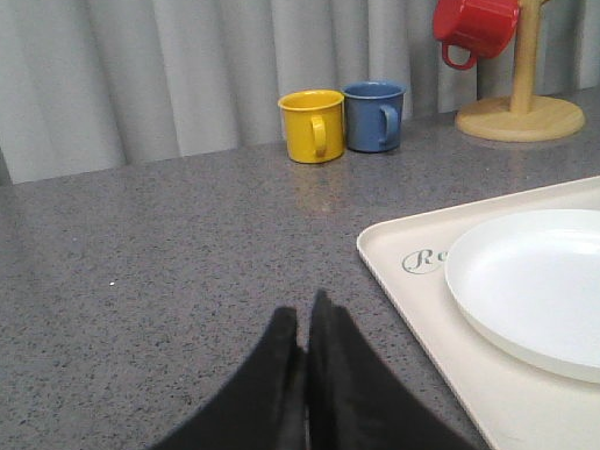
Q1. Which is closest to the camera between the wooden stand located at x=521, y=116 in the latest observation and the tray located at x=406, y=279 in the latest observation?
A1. the tray

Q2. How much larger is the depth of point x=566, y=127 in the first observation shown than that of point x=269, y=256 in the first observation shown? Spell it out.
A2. eighteen centimetres

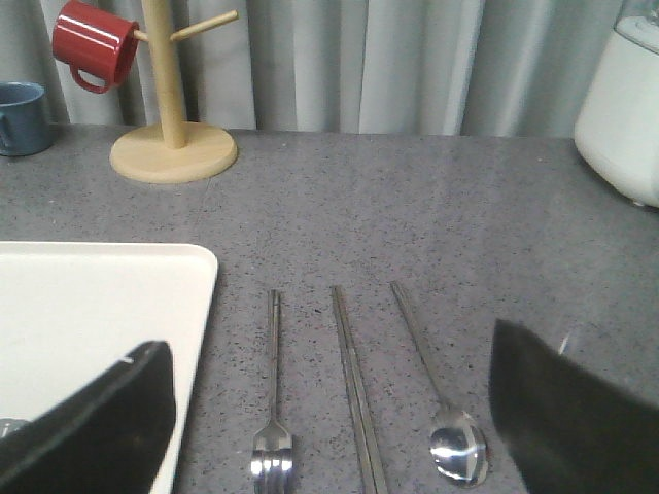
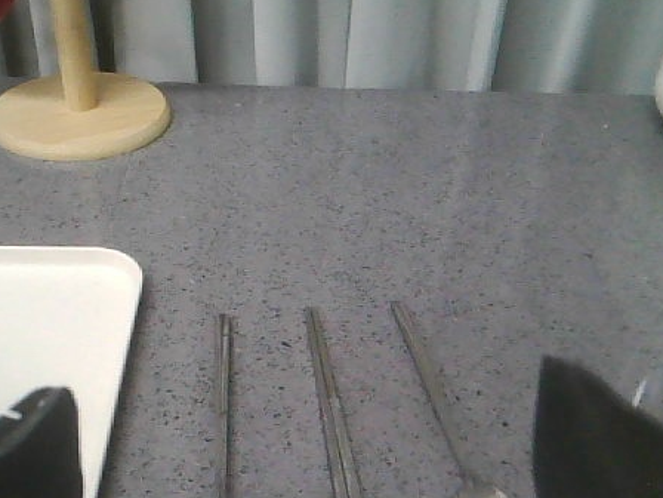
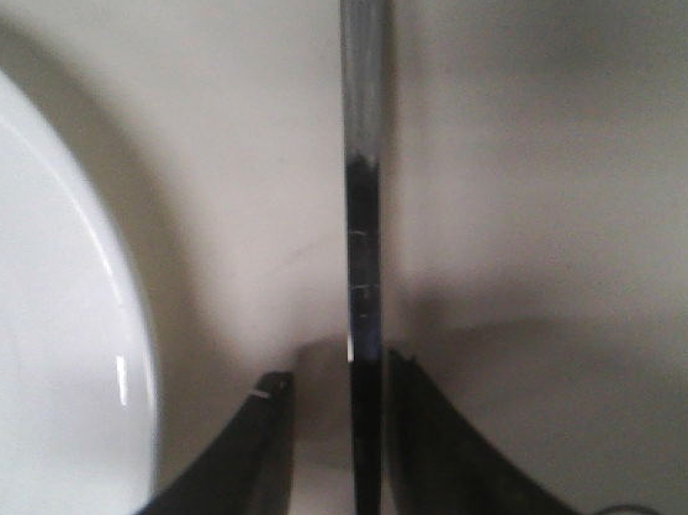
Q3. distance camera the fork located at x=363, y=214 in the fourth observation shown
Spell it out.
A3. twelve centimetres

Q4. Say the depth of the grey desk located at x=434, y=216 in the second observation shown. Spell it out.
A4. fifty-four centimetres

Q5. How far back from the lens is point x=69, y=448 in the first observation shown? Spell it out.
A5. thirty-two centimetres

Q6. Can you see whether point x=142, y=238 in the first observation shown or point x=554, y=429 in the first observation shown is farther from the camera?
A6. point x=142, y=238 in the first observation shown

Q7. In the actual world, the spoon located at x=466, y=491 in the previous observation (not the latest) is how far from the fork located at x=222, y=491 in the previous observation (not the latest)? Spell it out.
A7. eleven centimetres

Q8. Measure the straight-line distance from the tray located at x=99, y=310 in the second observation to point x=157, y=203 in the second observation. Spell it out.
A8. sixteen centimetres

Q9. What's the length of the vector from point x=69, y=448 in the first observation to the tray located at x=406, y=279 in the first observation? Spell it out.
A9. twenty-five centimetres

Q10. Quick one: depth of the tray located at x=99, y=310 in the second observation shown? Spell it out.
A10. forty centimetres

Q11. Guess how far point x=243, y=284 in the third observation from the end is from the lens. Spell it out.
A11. forty-four centimetres

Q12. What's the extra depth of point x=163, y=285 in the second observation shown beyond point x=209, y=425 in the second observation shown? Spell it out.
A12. ten centimetres

